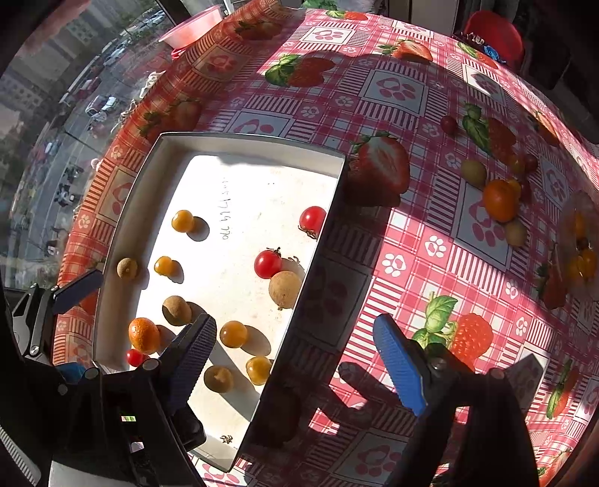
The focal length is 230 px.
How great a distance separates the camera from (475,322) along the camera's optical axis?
146mm

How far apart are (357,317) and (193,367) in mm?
126

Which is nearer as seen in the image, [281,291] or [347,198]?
[281,291]

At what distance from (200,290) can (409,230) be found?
0.189 m

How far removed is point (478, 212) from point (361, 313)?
146mm

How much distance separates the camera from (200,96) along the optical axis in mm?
245

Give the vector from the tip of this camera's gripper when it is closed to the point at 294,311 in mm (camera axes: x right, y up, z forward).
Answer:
(-1, 0, 22)

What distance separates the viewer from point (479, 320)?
0.478ft

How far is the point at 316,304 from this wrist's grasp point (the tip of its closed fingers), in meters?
0.052

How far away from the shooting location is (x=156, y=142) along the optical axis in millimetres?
204

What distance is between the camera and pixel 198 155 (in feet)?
0.730

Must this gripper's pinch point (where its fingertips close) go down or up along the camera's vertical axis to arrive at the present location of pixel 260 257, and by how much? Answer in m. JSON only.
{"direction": "up", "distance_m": 0.035}

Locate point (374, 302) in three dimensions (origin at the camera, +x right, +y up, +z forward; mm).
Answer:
(62, -36, 169)

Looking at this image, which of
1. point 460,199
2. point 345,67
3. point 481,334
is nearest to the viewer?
point 481,334

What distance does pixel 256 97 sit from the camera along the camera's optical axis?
0.755 ft

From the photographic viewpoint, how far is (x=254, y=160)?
0.676ft

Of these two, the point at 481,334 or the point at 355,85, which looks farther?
the point at 355,85

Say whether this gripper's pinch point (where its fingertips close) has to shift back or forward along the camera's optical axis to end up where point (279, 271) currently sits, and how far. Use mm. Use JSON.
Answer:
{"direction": "forward", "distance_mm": 44}

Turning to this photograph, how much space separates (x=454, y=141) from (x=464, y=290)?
0.150 metres

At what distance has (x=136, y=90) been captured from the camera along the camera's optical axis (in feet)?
2.847

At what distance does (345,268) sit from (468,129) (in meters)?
0.215

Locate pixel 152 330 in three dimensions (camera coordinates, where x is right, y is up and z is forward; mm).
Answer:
(-133, -70, 180)

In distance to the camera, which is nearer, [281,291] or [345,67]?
[281,291]

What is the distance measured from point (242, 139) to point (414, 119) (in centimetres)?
17.6

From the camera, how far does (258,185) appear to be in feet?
0.659

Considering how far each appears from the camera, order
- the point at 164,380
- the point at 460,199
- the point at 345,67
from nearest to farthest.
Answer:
the point at 164,380
the point at 460,199
the point at 345,67

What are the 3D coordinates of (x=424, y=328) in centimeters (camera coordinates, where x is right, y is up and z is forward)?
(10.5, -5.8, 15.7)
